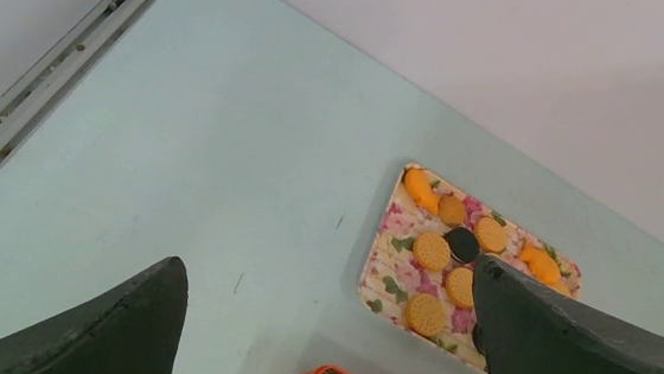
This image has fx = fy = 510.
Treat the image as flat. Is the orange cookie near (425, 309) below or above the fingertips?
below
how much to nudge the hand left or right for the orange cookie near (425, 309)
right by 10.3cm
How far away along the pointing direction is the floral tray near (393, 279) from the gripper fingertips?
about 22.6cm
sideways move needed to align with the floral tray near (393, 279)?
right by 6.9cm
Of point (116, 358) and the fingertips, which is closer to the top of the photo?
the fingertips
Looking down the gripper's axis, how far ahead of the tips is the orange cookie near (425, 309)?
about 19.5cm
